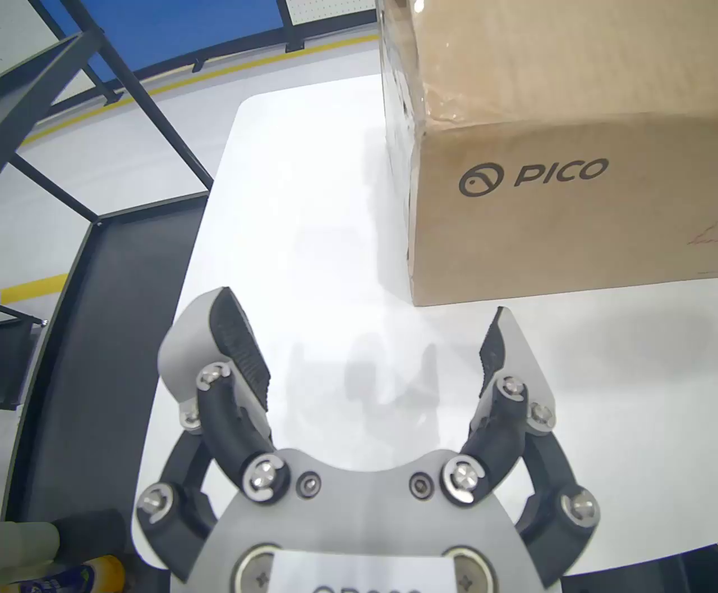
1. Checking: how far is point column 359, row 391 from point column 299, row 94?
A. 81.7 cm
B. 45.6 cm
B
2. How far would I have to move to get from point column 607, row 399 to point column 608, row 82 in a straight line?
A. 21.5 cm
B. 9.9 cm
A
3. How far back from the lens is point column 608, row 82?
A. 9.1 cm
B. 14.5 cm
A
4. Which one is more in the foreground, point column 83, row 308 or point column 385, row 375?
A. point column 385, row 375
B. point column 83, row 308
A
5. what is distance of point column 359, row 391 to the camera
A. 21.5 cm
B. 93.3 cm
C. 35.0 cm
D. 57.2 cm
A
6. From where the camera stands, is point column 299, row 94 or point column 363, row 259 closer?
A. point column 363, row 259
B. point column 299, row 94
A
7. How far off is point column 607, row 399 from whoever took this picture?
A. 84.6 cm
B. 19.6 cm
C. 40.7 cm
B
